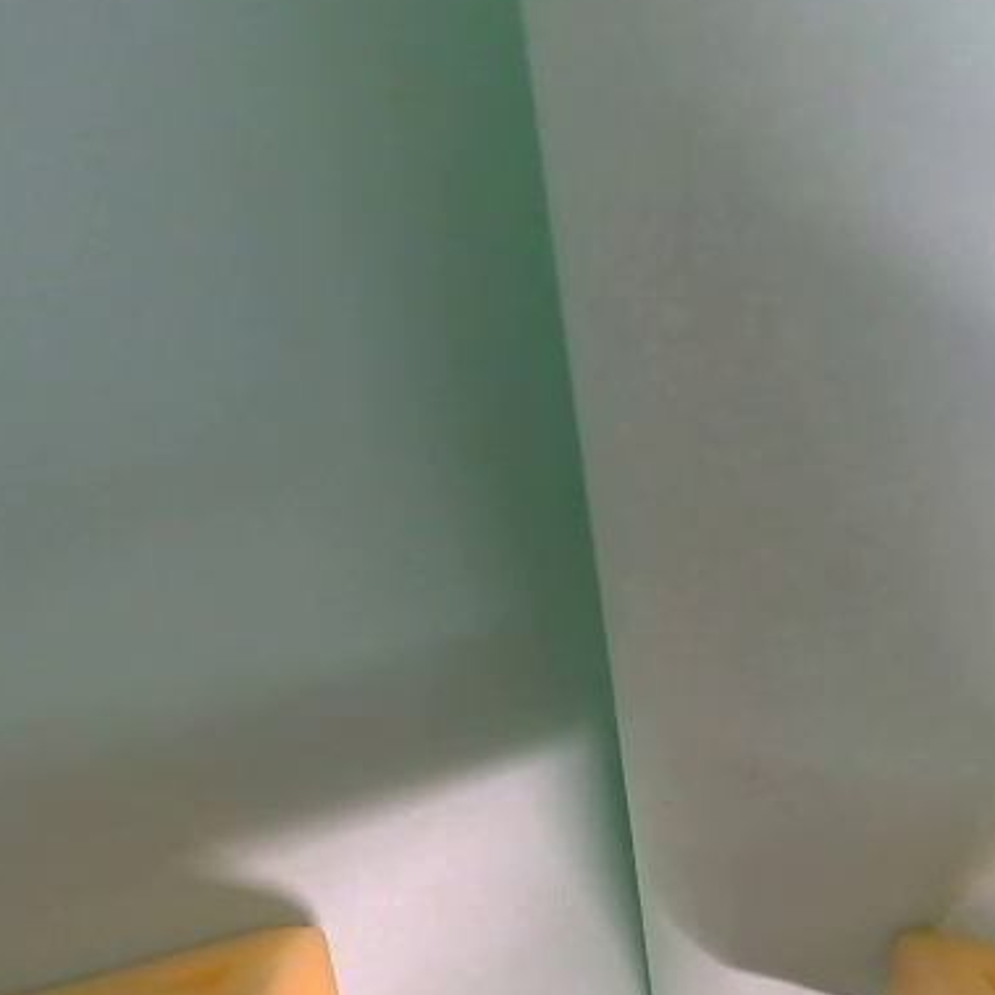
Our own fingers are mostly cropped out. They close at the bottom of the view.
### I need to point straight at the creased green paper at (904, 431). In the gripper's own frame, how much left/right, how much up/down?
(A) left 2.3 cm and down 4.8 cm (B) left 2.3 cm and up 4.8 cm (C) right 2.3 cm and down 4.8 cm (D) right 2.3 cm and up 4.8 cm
D

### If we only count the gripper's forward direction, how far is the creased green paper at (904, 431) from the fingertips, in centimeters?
1.0 cm

